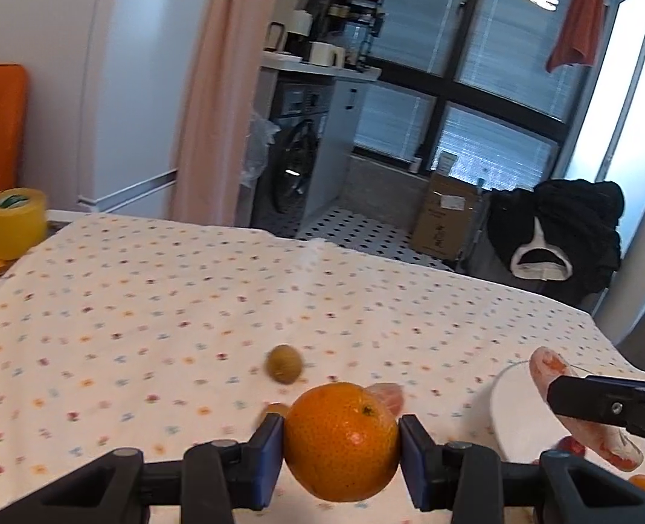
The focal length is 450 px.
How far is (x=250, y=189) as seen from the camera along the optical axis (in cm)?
164.0

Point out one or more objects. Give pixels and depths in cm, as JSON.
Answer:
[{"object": "orange", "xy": [341, 440], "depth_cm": 12.6}, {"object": "counter", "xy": [119, 308], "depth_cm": 34.8}]

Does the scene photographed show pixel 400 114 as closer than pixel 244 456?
No

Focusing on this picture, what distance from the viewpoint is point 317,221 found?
261.7cm

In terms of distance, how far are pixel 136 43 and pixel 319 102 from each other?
47.01 inches

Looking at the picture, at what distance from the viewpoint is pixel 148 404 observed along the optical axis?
264mm

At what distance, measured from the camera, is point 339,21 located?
2565 mm

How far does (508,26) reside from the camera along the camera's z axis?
2.309 m

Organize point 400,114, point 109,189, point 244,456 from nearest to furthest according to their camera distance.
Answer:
point 244,456, point 109,189, point 400,114

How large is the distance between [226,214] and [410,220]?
1677 mm

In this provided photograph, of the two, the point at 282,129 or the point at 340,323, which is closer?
the point at 340,323

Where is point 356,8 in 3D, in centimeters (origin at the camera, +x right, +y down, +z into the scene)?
(19.0, -158.7, 247.9)

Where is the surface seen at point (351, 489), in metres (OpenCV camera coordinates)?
(0.008, 0.068, 0.123)

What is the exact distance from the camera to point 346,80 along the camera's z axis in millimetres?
2203

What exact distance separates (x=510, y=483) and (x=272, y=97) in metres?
1.593

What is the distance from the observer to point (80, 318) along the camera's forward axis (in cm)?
32.4

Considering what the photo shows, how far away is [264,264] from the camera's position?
0.470 m

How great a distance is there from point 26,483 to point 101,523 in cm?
19.3
